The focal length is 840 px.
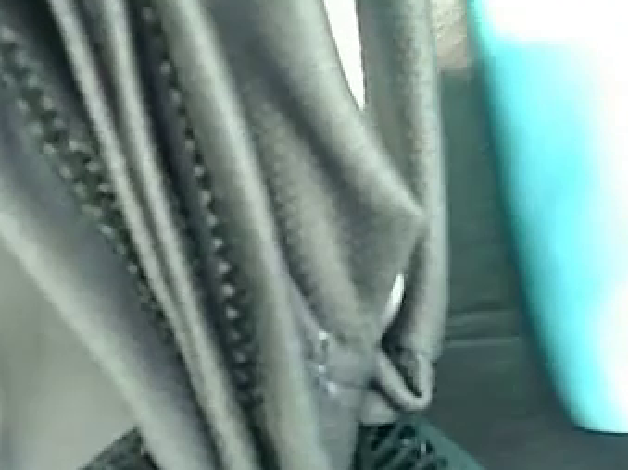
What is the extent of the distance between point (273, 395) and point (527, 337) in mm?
108

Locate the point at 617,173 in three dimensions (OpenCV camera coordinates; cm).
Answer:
(6.6, -1.4, 18.5)

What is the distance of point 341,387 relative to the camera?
0.441 ft

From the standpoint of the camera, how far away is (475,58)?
0.20 m

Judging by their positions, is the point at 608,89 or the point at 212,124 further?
the point at 608,89

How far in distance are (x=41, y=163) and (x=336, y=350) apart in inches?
2.16

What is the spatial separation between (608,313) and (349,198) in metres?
0.09

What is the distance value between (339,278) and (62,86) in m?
0.05

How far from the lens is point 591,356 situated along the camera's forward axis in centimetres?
19.6

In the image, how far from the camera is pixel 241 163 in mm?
130

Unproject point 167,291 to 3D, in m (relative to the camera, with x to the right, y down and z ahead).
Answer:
(-0.023, 0.009, 0.130)

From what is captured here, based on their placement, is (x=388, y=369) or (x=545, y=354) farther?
(x=545, y=354)

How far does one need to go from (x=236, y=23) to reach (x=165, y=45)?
0.01 m

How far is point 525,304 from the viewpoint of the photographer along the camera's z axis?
21.1cm

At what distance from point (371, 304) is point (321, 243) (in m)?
0.01

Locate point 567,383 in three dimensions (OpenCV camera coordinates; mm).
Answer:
(62, 37, 206)

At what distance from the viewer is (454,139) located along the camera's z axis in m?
0.20

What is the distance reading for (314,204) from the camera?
134mm

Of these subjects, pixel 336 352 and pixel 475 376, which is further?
pixel 475 376

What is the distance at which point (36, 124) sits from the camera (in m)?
0.13

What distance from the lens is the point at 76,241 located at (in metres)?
0.13
